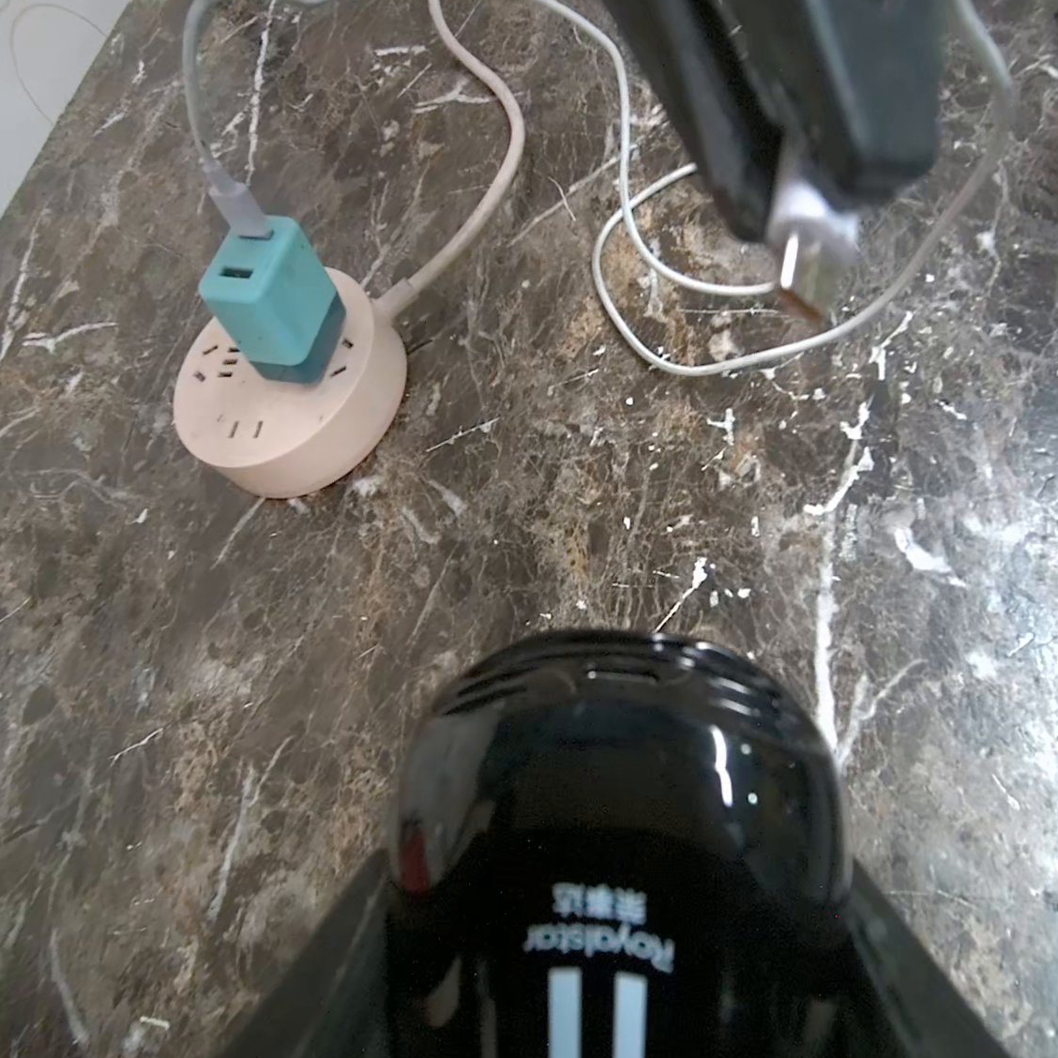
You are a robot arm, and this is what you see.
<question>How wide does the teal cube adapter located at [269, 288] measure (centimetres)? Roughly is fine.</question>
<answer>Approx. 4 centimetres</answer>
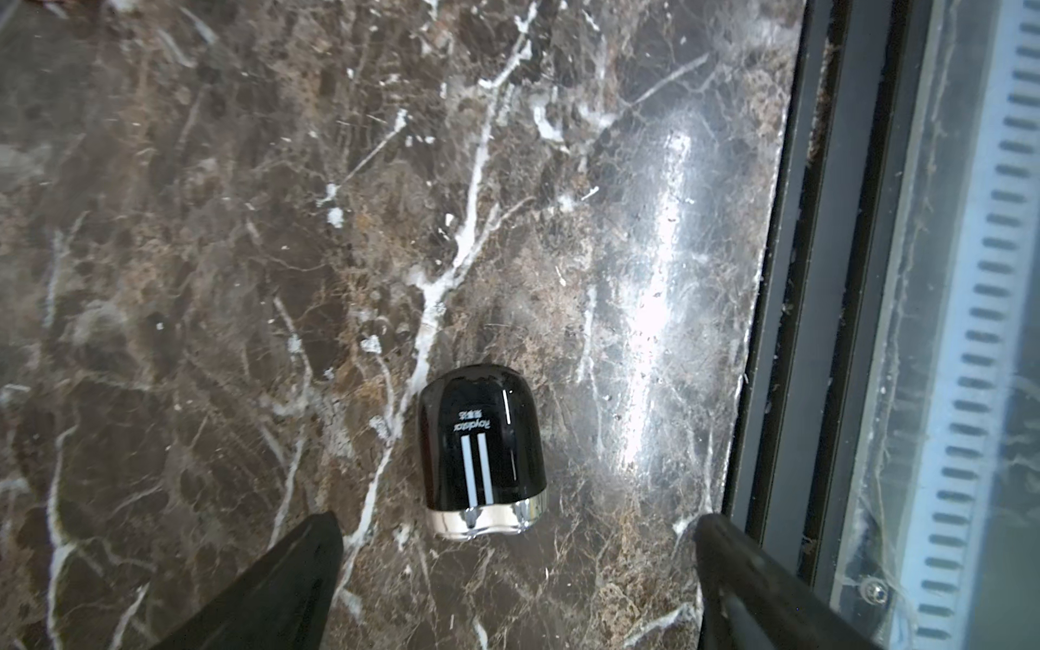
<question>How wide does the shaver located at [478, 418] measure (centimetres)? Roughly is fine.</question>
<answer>Approx. 5 centimetres</answer>
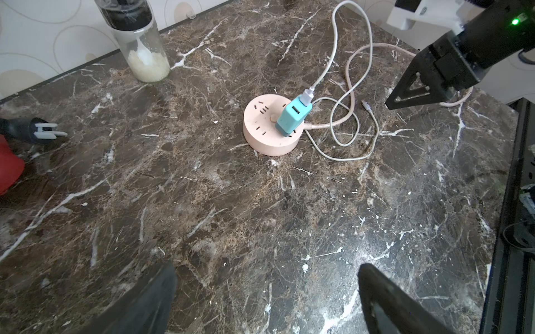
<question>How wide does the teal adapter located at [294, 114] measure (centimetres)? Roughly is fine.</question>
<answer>Approx. 3 centimetres</answer>
